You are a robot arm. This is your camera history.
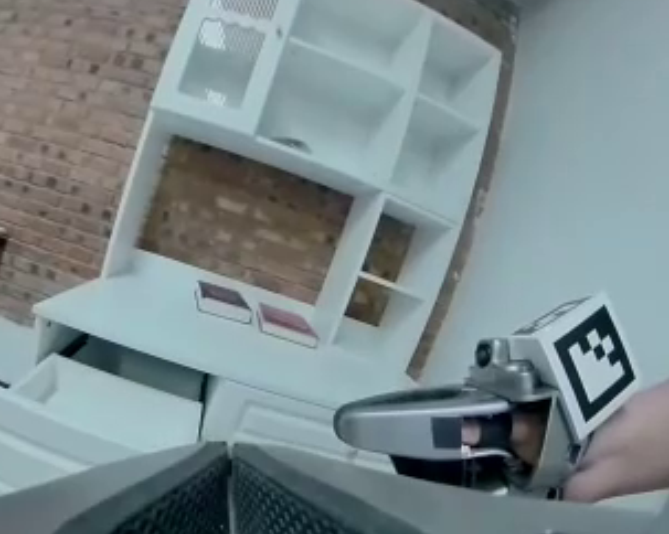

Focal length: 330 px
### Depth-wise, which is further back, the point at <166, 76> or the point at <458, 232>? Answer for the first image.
the point at <458, 232>

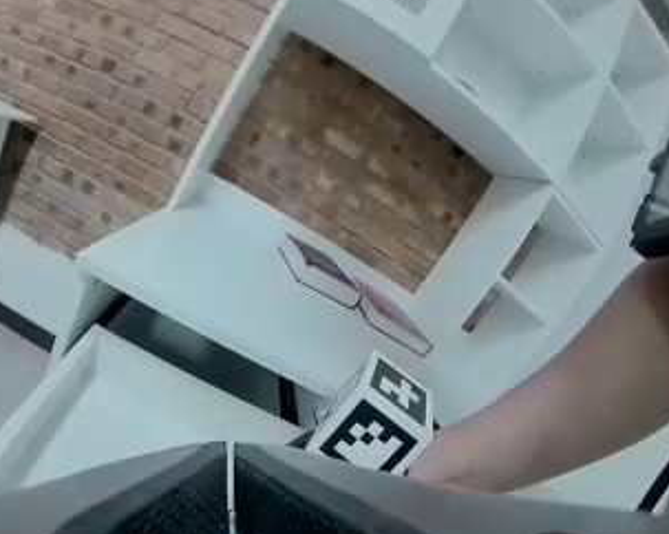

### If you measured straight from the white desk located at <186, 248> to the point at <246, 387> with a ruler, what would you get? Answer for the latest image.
289 millimeters

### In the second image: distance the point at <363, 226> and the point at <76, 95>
930 millimeters

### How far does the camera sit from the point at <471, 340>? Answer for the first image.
1349 millimeters

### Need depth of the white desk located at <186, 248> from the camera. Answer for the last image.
471 millimeters

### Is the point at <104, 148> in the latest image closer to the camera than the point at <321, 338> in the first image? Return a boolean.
true

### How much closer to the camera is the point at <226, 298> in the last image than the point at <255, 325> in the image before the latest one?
547 millimeters

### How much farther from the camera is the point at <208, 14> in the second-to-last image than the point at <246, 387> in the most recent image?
192 millimeters

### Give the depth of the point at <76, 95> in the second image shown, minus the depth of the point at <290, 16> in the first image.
-145 millimeters

